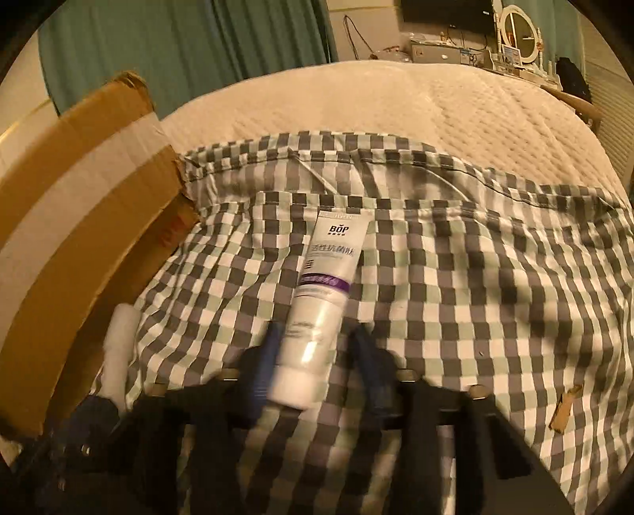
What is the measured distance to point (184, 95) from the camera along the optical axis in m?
1.15

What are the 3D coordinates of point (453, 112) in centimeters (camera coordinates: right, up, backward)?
(13.0, 14.5, -17.1)

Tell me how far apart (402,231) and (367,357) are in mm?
78

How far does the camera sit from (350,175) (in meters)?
0.15

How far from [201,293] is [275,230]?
63 mm

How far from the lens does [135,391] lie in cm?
10.2

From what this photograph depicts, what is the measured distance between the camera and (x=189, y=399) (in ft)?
0.21

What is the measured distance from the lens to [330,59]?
1418mm

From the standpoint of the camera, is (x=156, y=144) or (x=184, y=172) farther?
(x=184, y=172)

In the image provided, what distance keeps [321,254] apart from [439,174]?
0.09 m

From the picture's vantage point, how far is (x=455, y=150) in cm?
15.6

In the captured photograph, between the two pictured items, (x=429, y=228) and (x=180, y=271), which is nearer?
(x=429, y=228)

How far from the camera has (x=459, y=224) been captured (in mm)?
122

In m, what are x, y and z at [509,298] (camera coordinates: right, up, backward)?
(0.103, -0.018, -0.101)

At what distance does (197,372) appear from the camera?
0.11 m

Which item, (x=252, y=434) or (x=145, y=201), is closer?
(x=252, y=434)

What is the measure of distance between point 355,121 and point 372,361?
18.6 cm

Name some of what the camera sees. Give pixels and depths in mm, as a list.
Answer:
- checked cloth [476, 297]: 112 mm
